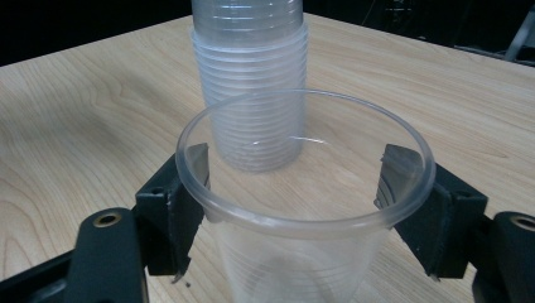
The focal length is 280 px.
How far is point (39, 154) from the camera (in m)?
0.225
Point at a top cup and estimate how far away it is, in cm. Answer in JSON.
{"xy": [236, 23], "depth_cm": 13.4}
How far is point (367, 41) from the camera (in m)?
0.387
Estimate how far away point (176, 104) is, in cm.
27.6
